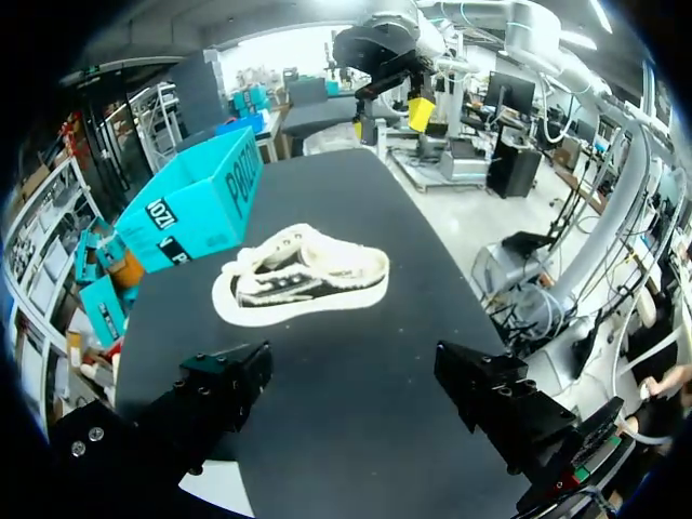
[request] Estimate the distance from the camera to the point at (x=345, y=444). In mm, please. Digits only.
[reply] 198
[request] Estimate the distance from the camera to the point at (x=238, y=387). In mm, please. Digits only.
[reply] 66
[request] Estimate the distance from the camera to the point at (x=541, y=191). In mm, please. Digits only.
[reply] 1917
